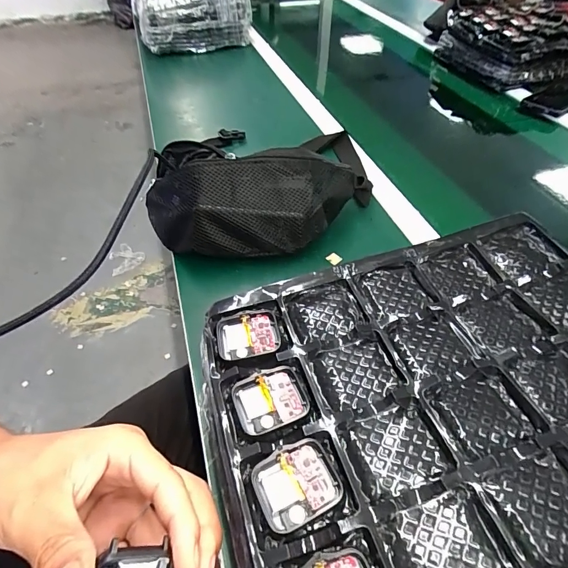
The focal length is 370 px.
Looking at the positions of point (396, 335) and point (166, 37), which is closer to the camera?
point (396, 335)

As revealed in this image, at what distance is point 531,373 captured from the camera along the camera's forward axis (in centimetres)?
23.7

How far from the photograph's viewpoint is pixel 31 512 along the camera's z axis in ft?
0.57

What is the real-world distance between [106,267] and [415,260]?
137.5cm

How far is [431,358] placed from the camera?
0.25m

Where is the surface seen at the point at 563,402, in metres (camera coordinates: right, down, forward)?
(0.168, 0.071, 0.224)

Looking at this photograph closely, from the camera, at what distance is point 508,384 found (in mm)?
232

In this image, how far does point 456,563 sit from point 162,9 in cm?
109.4

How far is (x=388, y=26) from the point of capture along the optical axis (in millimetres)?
1094

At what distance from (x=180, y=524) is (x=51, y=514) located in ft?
0.20

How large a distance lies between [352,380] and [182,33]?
0.99 meters

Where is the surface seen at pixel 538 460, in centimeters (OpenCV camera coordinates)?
(13.7, 9.5, 20.2)

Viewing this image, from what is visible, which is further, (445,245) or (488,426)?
(445,245)

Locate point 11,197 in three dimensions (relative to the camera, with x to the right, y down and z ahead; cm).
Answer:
(-125.2, -39.7, 171.2)

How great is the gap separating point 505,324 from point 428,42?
1119 mm

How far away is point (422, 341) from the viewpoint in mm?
258

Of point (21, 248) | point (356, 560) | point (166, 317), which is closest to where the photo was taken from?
point (356, 560)

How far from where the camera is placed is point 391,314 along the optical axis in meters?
0.27

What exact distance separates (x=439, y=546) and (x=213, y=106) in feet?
2.87

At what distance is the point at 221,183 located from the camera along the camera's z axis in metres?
0.43

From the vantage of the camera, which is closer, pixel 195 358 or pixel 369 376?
pixel 369 376

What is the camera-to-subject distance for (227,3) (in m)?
0.89

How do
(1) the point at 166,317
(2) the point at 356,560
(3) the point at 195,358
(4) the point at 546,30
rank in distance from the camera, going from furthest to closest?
(1) the point at 166,317 > (4) the point at 546,30 > (3) the point at 195,358 > (2) the point at 356,560
